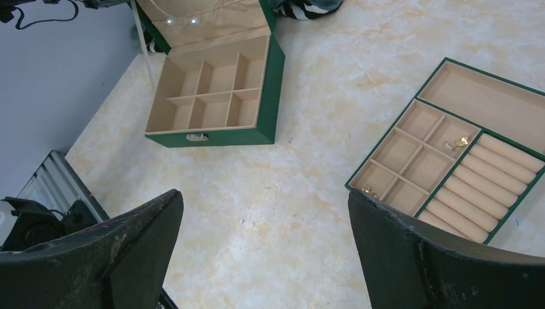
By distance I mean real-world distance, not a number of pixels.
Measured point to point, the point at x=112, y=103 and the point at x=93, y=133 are 83 millimeters apart.
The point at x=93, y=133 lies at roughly 658 millimeters from the camera.
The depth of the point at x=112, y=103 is 667 millimeters.
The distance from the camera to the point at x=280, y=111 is 464 millimeters.
